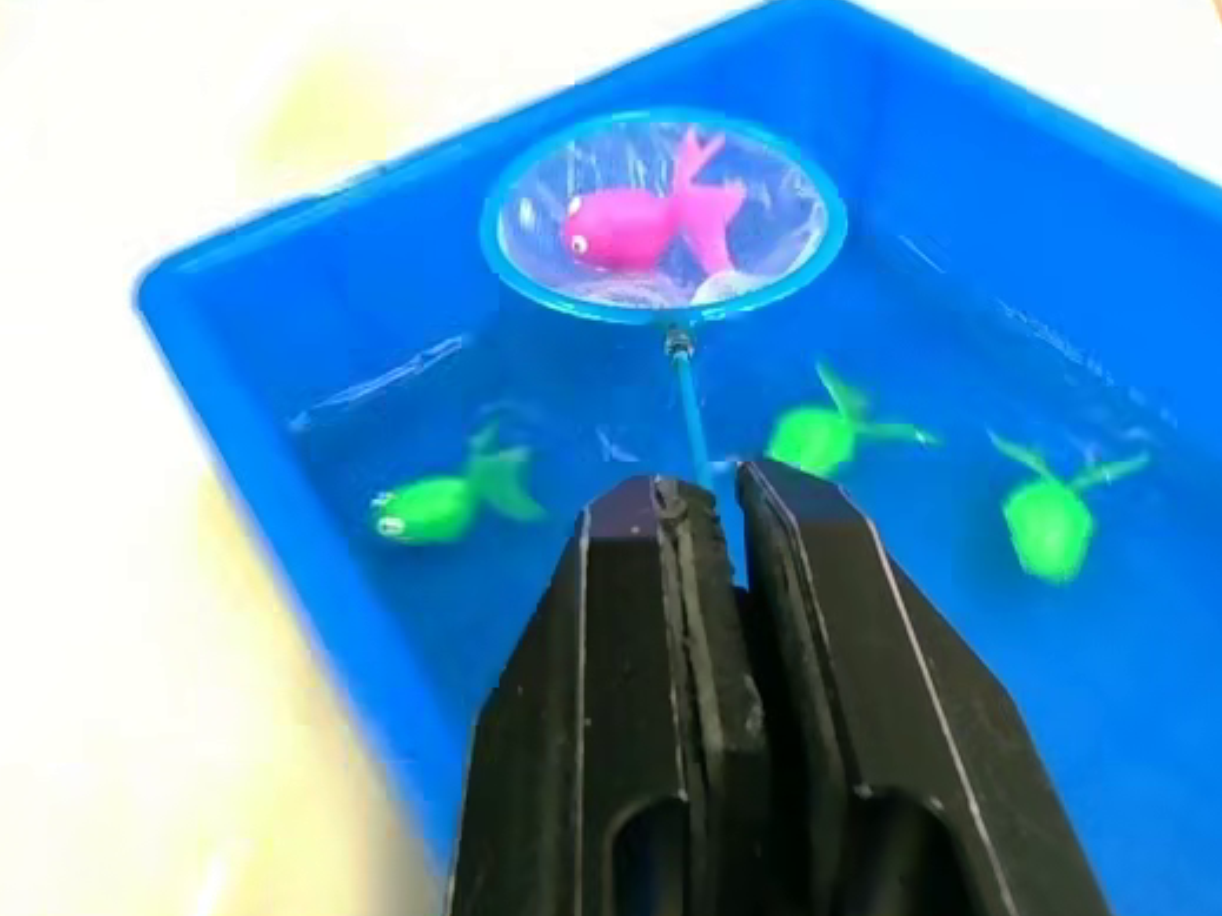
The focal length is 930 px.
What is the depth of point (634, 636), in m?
0.065
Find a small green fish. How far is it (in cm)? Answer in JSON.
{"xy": [1051, 523], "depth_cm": 20.7}
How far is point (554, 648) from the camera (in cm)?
6.5
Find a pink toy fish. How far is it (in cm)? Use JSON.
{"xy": [620, 229], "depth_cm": 19.7}
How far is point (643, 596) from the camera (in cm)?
6.8
